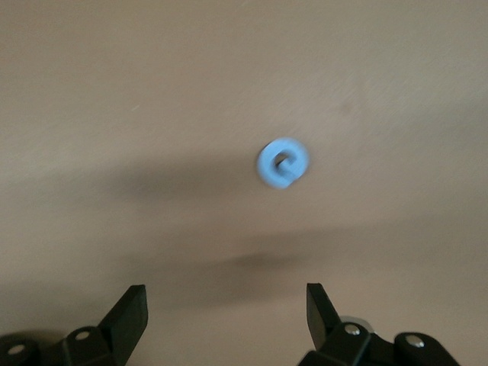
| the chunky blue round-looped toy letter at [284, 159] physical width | 0.037 metres |
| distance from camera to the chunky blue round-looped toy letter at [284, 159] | 0.208 metres |
